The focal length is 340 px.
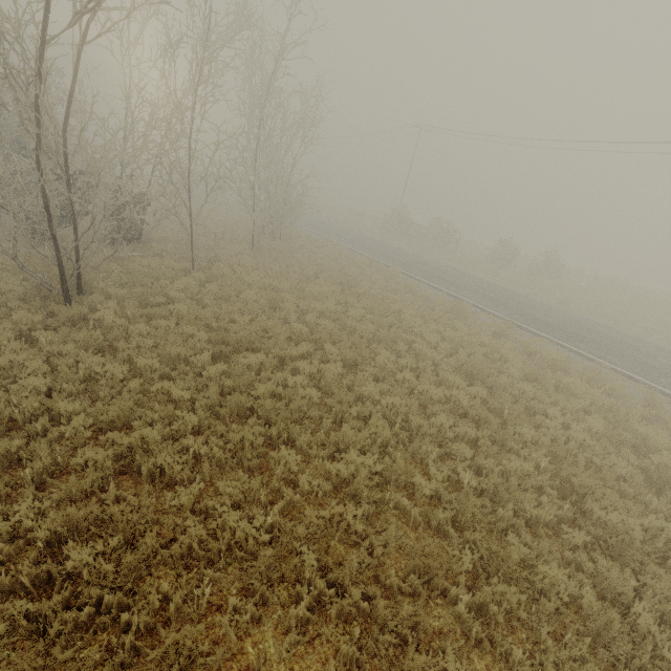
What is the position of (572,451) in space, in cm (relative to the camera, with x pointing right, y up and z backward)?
(552, -270, -780)

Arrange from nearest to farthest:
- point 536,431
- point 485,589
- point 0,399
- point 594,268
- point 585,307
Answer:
point 485,589 < point 0,399 < point 536,431 < point 585,307 < point 594,268

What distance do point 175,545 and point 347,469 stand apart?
298cm

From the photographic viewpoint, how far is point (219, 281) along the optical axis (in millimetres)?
13484

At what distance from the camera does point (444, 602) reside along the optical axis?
4.58 m

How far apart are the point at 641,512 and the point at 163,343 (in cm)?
1083

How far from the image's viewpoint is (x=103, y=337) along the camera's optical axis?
28.1 ft

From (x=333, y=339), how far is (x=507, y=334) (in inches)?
315

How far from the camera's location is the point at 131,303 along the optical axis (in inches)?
408

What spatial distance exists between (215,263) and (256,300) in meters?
5.37

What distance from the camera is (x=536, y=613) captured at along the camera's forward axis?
175 inches

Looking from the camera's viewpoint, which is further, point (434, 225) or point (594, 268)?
point (594, 268)

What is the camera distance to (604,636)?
14.3 feet

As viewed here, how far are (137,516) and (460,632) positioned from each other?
173 inches

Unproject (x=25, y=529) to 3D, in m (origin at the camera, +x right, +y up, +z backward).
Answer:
(-3.96, -2.48, -4.29)

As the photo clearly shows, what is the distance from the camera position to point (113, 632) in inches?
145

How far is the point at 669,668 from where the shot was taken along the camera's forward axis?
4.23m

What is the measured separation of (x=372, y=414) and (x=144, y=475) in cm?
452

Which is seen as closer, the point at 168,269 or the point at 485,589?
the point at 485,589

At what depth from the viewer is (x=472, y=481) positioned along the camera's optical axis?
6211mm

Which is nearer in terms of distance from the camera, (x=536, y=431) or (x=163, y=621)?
(x=163, y=621)

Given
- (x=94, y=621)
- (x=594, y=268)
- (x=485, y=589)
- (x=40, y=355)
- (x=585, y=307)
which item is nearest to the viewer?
(x=94, y=621)
